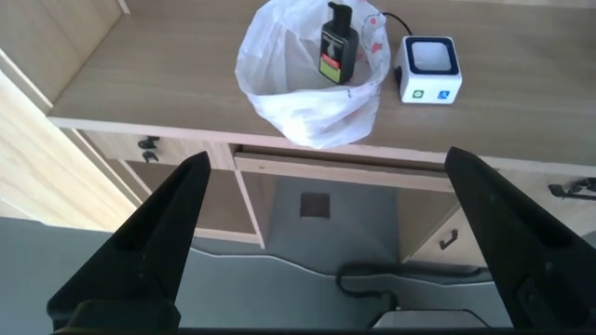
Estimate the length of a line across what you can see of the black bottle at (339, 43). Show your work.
True size: about 6.6 cm
Edges: (320, 42), (357, 45)
Size in the image = sqrt((357 - 320)^2 + (45 - 42)^2) = 37 px
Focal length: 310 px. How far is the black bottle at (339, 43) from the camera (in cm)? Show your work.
Distance = focal length * true size / size in the image = 310 * 6.6 / 37 = 55.3 cm
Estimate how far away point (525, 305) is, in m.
0.084
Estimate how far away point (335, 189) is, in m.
1.280
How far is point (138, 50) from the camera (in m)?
0.628
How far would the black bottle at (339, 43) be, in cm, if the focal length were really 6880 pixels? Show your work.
Distance = focal length * true size / size in the image = 6880 * 6.6 / 37 = 1227.2 cm
